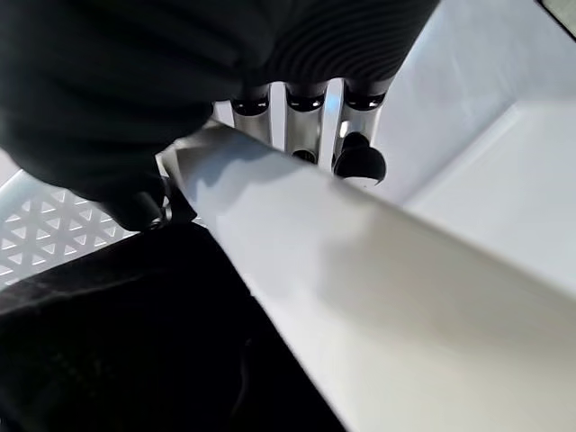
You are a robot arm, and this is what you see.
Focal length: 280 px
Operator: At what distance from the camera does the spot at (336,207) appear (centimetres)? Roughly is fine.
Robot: 7 cm
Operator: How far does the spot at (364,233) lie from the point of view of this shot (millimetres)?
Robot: 68 mm
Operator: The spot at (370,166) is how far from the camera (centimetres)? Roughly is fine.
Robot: 12 cm
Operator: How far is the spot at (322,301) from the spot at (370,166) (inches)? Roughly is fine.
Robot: 3 in
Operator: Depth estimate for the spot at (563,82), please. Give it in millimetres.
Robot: 495 mm
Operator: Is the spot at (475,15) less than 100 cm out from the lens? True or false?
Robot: True
